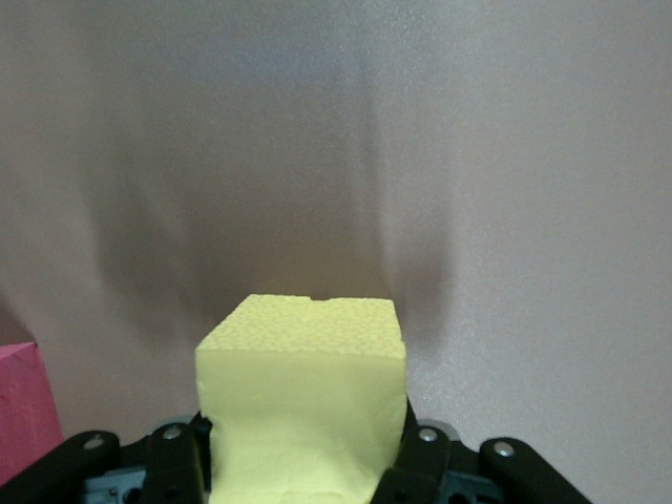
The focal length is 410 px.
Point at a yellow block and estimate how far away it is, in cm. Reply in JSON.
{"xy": [301, 375], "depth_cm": 11.2}
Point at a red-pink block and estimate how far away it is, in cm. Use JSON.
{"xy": [28, 420], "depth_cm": 16.9}
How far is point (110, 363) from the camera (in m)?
0.178
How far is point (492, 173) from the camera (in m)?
0.156
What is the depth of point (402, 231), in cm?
16.2
